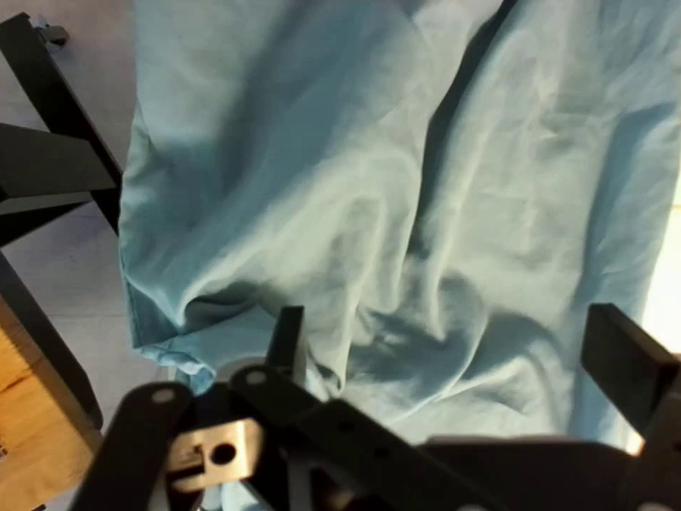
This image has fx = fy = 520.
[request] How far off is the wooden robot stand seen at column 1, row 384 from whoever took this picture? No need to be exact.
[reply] about 42 centimetres
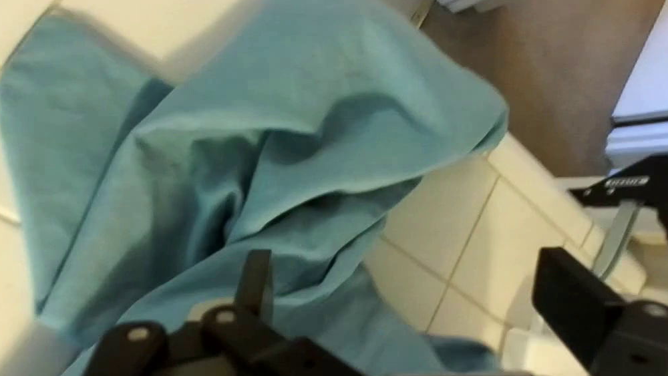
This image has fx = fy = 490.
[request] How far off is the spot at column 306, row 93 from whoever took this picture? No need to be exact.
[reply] about 30 centimetres
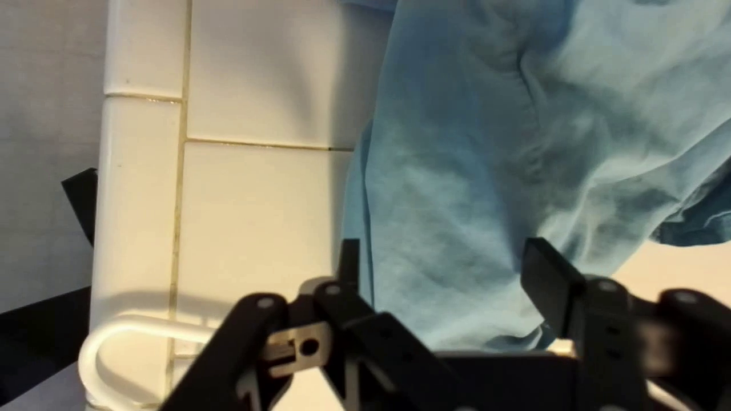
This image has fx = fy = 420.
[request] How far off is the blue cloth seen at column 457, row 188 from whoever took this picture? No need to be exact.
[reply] about 18 centimetres
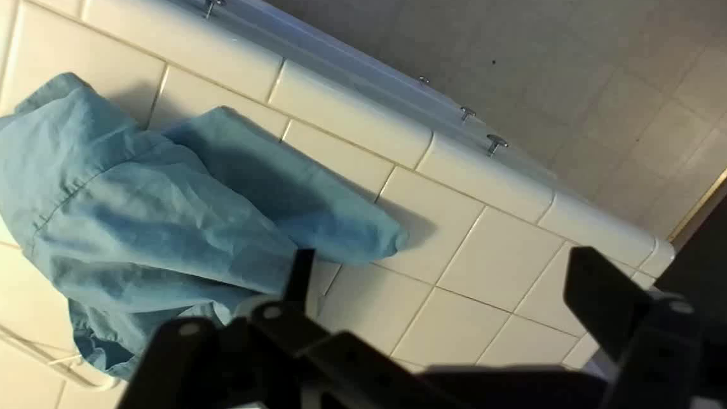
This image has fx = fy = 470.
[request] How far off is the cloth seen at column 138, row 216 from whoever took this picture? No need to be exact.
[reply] about 36 centimetres
